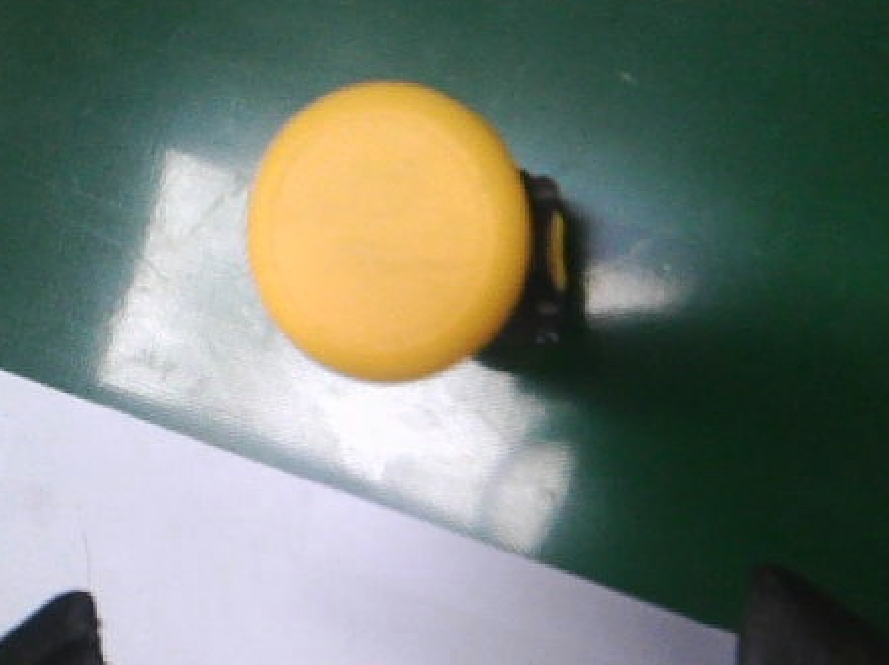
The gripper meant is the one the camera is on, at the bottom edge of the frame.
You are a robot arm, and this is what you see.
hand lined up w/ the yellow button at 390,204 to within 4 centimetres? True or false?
False.
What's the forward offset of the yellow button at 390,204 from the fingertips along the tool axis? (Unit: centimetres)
0.8 centimetres.
